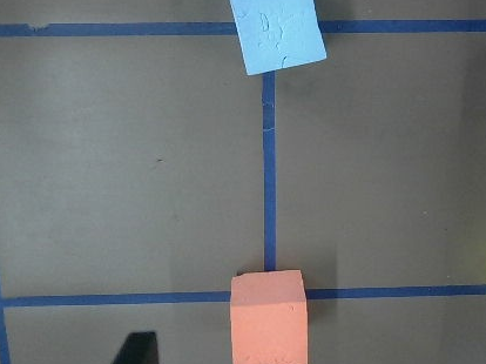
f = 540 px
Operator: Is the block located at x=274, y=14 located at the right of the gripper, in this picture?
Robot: no
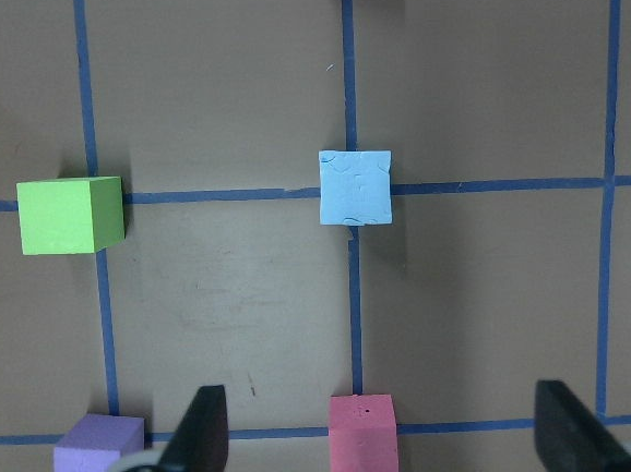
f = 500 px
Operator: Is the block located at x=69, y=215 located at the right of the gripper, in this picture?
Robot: no
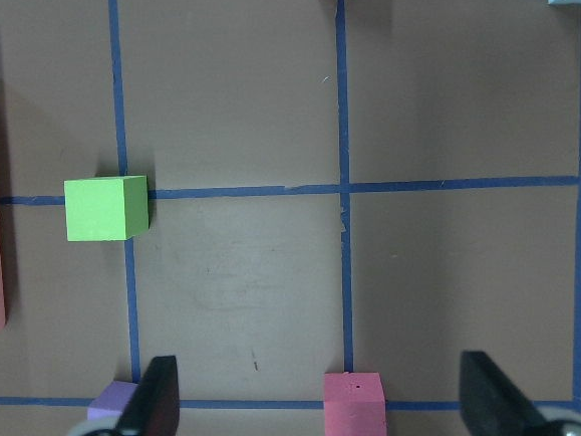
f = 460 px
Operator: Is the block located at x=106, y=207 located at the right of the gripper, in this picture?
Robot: no
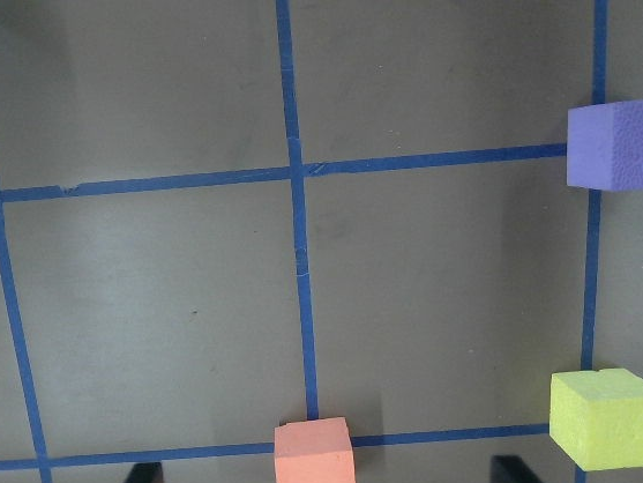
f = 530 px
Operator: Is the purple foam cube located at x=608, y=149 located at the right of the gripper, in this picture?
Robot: yes
